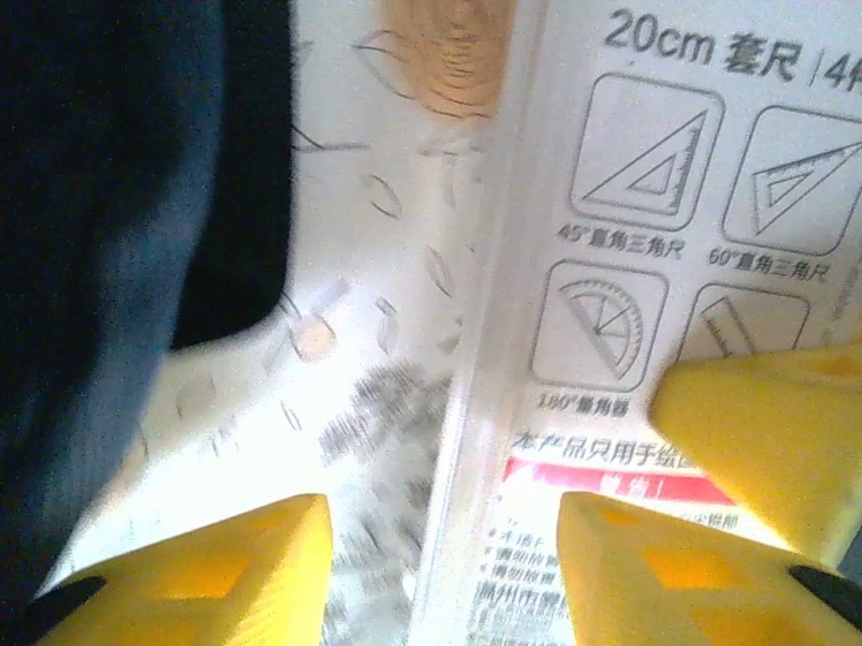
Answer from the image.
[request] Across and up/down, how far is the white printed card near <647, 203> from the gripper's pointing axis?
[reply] right by 37 mm, then up by 50 mm
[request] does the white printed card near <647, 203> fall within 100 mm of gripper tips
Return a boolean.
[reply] true
